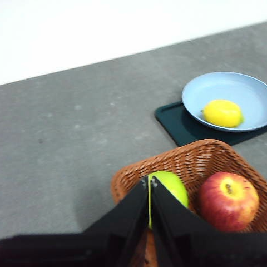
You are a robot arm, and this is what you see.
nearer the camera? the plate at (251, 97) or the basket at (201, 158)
basket
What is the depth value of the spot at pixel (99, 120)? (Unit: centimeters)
57.3
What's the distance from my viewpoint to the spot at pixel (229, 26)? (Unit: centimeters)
88.1
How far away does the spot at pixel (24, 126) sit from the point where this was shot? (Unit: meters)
0.578
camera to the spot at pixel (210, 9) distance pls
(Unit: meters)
0.808
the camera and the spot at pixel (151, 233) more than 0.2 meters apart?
yep
